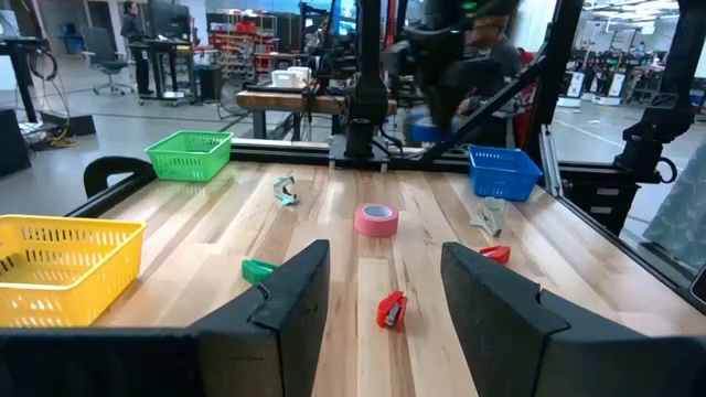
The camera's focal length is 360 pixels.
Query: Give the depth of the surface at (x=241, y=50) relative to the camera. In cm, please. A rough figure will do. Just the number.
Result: 334
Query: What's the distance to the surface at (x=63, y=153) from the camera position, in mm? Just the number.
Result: 3072
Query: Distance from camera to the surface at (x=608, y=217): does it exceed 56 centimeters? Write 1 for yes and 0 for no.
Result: 1
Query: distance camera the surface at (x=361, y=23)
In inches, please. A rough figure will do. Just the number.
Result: 26
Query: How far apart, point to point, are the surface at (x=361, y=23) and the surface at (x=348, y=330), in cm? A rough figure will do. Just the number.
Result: 55
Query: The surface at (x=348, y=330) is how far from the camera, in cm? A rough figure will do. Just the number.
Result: 33
